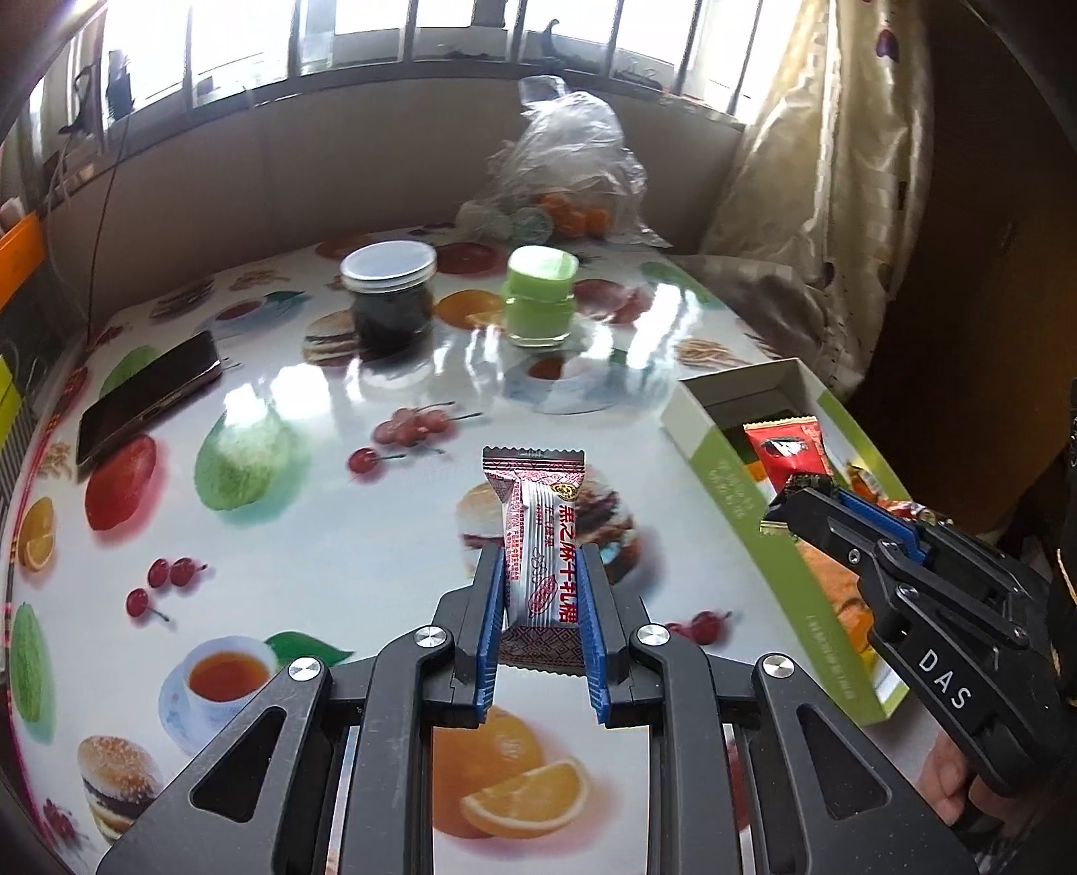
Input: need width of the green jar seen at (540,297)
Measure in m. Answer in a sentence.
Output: The span of the green jar seen at (540,297) from edge to edge is 0.050 metres.
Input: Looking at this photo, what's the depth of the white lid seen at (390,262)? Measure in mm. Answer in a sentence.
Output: The estimated depth of the white lid seen at (390,262) from the camera is 261 millimetres.
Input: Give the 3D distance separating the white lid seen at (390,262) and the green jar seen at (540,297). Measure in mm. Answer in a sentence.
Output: The estimated distance from the green jar seen at (540,297) to the white lid seen at (390,262) is 112 millimetres.
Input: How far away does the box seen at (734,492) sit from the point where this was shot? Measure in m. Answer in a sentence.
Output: Relative to the camera, the box seen at (734,492) sits at a depth of 0.217 metres.
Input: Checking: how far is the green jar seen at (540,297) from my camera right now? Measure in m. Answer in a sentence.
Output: The green jar seen at (540,297) has a depth from the camera of 0.273 metres.
